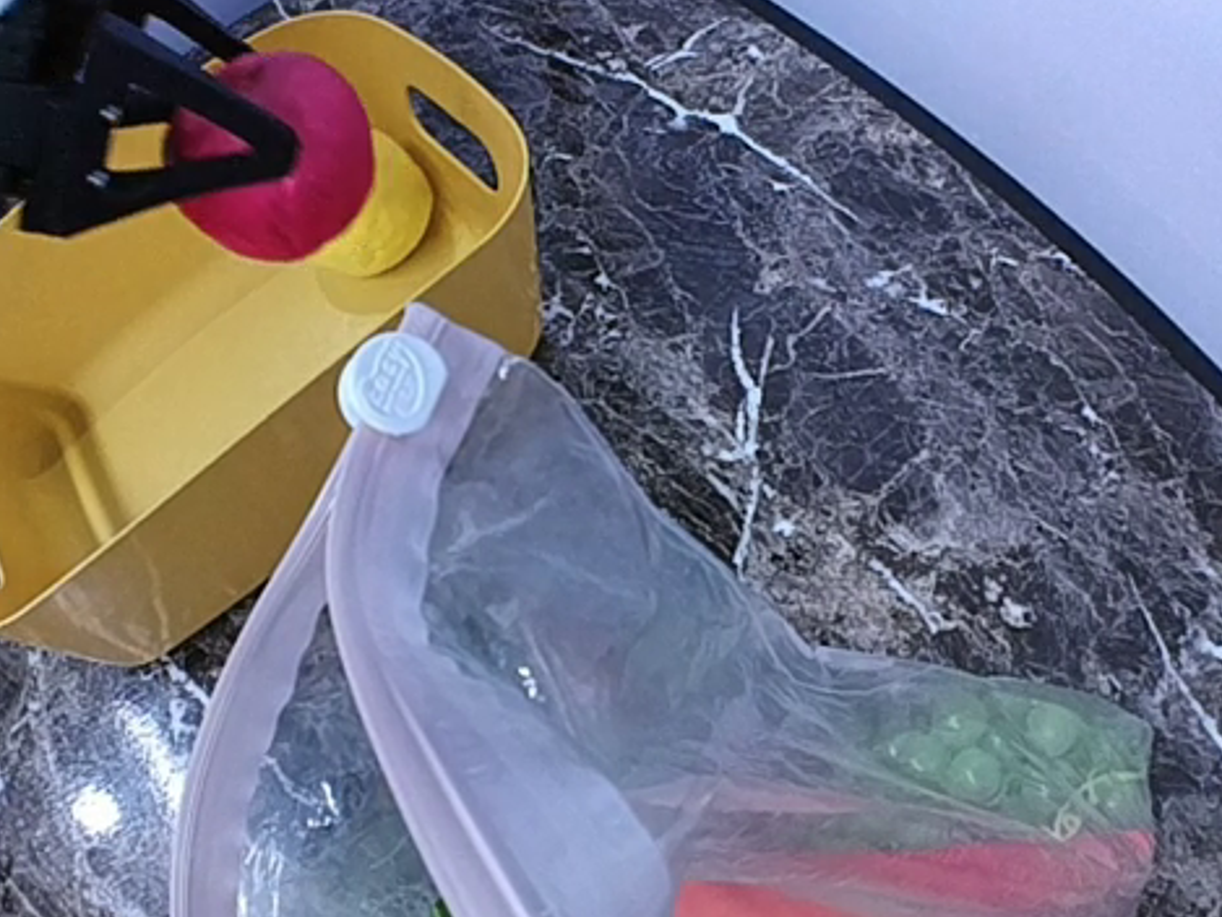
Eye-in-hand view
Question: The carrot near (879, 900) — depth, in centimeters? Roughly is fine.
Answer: 30 centimeters

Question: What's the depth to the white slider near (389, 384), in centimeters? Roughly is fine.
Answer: 13 centimeters

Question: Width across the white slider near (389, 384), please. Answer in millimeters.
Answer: 15 millimeters

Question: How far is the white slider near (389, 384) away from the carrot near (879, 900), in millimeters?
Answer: 275 millimeters

